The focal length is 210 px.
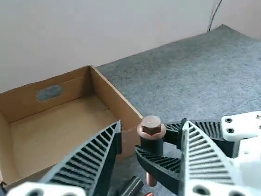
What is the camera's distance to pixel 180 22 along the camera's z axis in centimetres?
65.2

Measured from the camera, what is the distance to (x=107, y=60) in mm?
584

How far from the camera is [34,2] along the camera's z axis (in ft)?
1.414

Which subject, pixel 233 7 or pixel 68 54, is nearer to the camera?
pixel 68 54

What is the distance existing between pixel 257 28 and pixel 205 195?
3.234 feet

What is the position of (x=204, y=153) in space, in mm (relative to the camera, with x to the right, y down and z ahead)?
(34, 25, 95)

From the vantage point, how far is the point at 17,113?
0.432m

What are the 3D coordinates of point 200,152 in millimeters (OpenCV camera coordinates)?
(32, 25, 96)

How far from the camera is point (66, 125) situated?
1.351 ft

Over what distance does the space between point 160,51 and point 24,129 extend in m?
0.431

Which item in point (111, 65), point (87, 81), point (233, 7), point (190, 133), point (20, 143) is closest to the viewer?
point (190, 133)

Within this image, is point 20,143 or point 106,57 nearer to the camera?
point 20,143

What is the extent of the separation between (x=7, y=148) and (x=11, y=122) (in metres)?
0.108

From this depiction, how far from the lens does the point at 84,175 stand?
0.089 m

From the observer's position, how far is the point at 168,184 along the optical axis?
0.150 m

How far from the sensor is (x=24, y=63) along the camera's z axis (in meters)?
0.484

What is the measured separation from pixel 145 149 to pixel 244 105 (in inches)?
12.30

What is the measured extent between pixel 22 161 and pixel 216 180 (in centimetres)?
35.2

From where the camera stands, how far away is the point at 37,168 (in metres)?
0.336

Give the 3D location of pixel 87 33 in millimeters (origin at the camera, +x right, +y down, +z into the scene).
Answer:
(-106, -160, 514)

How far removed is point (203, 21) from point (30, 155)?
64.4cm

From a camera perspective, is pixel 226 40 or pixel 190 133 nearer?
pixel 190 133

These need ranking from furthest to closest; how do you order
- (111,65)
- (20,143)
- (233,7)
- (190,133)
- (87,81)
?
1. (233,7)
2. (111,65)
3. (87,81)
4. (20,143)
5. (190,133)
